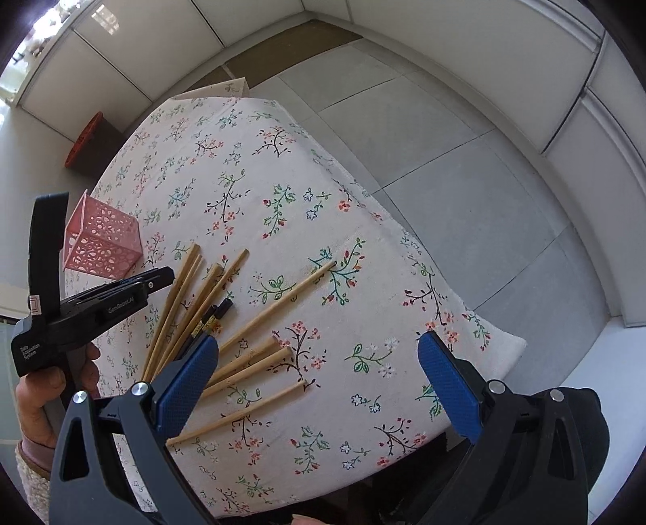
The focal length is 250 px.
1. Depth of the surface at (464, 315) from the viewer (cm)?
19.5
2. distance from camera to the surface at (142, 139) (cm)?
33.5
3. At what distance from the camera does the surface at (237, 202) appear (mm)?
240
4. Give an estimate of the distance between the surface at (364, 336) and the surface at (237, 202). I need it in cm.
17.7
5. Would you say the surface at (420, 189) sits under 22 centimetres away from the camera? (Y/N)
N.
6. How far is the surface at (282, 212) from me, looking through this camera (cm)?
22.2
